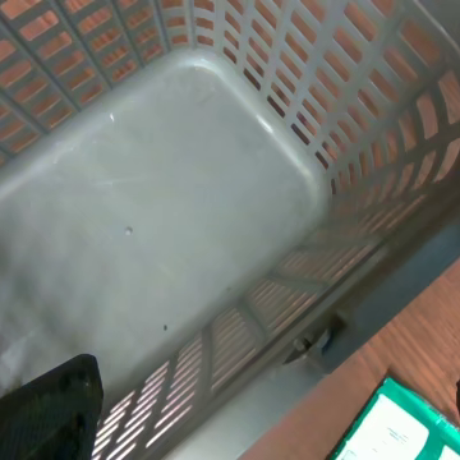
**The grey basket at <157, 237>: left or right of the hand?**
Should be left.

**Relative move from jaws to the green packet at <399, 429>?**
Shift 0.119 m right, 0.284 m down and 0.209 m forward.

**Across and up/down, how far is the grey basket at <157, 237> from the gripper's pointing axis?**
The sideways and vertical offset from the gripper's axis to the grey basket at <157, 237> is 0.118 m left and 0.112 m down.

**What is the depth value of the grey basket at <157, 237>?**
I'd estimate 0.406 m.

